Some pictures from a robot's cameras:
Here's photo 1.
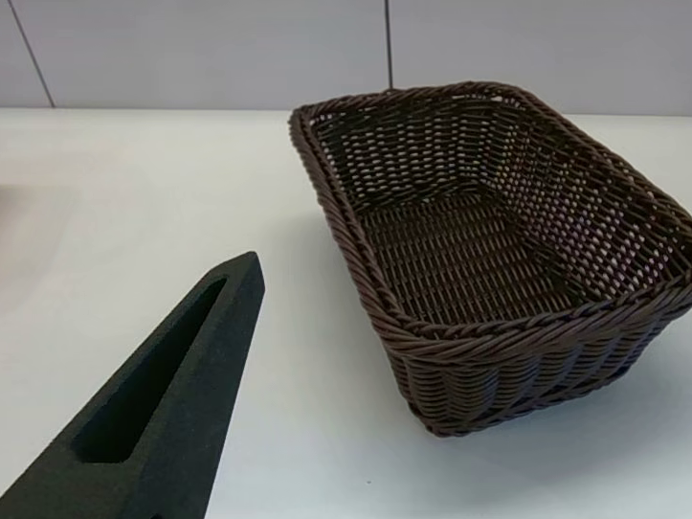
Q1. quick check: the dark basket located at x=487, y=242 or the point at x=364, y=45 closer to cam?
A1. the dark basket located at x=487, y=242

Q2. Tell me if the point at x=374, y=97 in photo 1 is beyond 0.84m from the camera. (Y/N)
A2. N

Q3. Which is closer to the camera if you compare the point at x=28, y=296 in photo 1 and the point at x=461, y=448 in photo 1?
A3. the point at x=461, y=448 in photo 1

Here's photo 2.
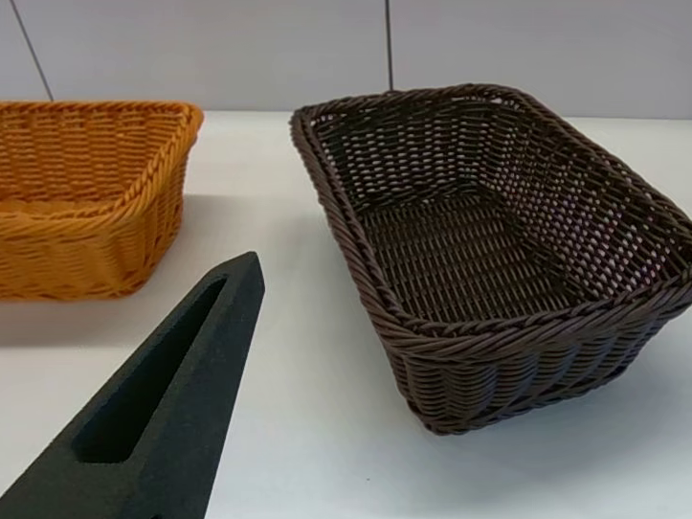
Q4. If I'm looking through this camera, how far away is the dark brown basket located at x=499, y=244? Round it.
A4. 0.48m

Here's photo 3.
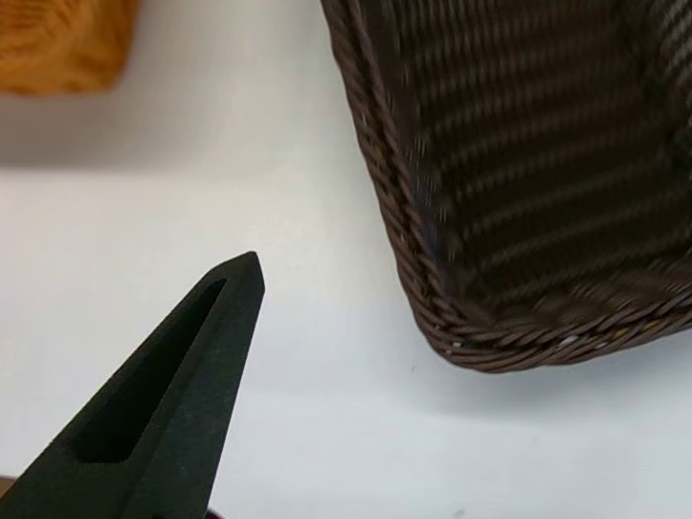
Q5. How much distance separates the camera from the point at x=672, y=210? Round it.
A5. 0.32m

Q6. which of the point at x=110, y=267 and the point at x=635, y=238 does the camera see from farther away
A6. the point at x=110, y=267

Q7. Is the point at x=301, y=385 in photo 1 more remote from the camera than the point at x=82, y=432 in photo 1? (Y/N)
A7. Y

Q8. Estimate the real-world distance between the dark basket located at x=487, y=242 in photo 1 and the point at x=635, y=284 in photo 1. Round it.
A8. 0.14m

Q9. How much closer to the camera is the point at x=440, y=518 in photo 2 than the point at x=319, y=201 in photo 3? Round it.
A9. 0.07m

